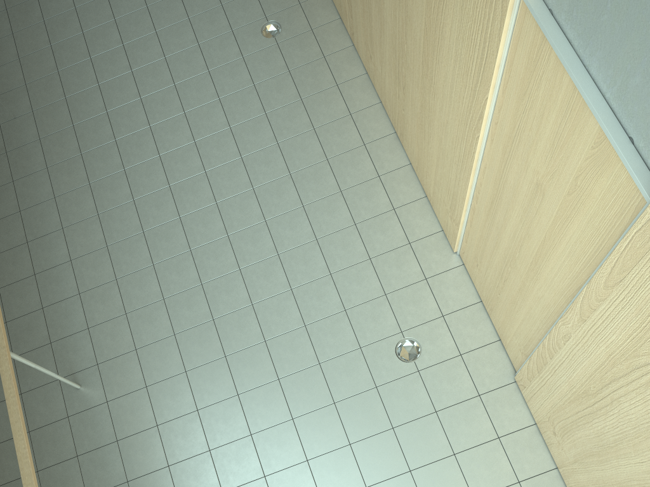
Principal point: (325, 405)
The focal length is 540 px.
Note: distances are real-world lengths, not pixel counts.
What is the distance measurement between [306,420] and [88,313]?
1.99 meters

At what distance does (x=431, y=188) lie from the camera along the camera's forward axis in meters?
3.99

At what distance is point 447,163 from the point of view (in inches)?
137

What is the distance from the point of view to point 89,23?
503 centimetres

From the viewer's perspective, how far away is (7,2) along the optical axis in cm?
522

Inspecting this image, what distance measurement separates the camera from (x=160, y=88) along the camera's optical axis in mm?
4749

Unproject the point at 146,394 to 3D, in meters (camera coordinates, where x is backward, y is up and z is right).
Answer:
(-4.08, 0.08, -1.35)

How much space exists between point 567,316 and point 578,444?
841 mm

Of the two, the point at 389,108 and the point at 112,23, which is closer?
the point at 389,108

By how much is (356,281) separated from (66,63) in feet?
11.5

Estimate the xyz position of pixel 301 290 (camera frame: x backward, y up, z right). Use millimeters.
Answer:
(-4128, 874, -182)

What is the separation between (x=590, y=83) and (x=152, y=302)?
3.30m

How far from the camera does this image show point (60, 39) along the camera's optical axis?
5025mm

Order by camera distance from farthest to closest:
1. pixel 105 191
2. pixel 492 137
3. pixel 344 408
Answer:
1. pixel 105 191
2. pixel 344 408
3. pixel 492 137

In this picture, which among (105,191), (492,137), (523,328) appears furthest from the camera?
(105,191)

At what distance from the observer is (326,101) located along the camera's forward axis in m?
4.51

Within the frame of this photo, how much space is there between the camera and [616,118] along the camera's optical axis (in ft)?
6.23

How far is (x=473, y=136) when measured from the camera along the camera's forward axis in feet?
9.67

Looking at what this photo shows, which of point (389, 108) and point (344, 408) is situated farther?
point (389, 108)

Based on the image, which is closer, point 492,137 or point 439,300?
point 492,137

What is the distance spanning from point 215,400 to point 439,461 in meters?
1.68

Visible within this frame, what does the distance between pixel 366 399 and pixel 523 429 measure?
1097 mm

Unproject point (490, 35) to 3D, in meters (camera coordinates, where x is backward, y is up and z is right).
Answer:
(-2.37, 1.63, 0.73)
